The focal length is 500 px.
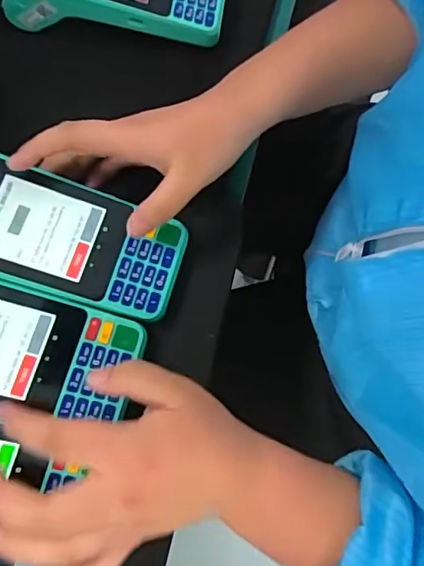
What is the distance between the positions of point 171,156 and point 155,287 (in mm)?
88

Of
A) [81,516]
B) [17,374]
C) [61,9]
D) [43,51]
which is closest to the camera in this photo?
[81,516]

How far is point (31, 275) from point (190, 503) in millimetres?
164

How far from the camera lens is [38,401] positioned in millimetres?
317

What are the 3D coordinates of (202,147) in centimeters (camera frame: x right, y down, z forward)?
(-0.6, -8.8, 31.9)

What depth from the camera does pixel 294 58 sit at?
33.2 cm

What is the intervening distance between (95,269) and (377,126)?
0.672 feet

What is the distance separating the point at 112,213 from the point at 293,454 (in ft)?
0.628

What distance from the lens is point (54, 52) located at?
425 millimetres

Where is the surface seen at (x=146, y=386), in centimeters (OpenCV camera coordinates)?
(-3.5, 5.5, 28.4)

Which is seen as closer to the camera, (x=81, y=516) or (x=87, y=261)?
(x=81, y=516)

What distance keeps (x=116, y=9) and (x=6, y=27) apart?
104 mm

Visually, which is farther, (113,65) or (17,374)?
(113,65)

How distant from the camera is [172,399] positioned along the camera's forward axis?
11.29 inches

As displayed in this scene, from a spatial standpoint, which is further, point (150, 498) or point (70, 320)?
point (70, 320)

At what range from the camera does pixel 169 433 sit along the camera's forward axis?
11.01 inches

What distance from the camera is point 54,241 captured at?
330mm

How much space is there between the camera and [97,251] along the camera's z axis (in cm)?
33.6

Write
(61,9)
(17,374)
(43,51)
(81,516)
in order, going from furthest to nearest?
(43,51) > (61,9) > (17,374) > (81,516)

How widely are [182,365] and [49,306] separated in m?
0.106

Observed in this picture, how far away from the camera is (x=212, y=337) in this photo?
1.277 feet

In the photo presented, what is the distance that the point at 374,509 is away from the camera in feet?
0.934

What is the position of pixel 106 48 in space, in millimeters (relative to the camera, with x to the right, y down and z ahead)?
(-93, -208, 436)
